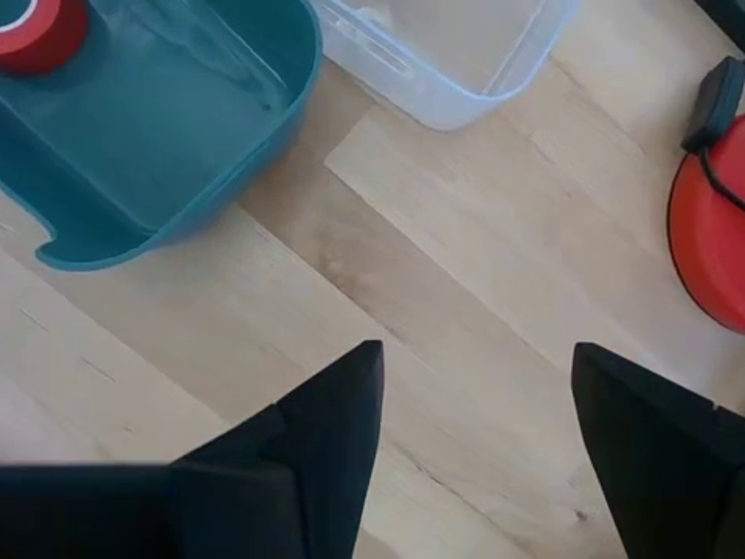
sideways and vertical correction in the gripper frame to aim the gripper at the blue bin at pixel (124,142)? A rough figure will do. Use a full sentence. To center the blue bin at pixel (124,142) on the tool axis, the gripper moves 17 cm left and 3 cm up.
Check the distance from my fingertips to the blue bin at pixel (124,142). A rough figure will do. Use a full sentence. Distance from the claw tips to the blue bin is estimated at 25 cm.
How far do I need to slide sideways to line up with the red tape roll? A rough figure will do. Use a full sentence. For the fingers to line up with the red tape roll, the hand should shift 20 cm left.
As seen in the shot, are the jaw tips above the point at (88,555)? Yes.
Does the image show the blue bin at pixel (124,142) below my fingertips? No.
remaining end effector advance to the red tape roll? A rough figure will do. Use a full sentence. In the gripper's forward direction, the gap from the tips to the red tape roll measures 16 cm.
